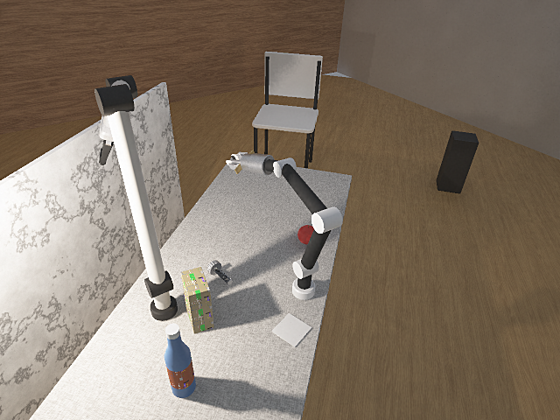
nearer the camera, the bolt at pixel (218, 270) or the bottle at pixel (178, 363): the bottle
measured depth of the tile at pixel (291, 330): 1132 mm
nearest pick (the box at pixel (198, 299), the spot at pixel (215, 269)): the box at pixel (198, 299)
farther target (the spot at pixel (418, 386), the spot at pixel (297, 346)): the spot at pixel (418, 386)
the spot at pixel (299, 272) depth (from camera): 1173 mm
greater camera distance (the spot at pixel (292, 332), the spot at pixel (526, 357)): the spot at pixel (526, 357)
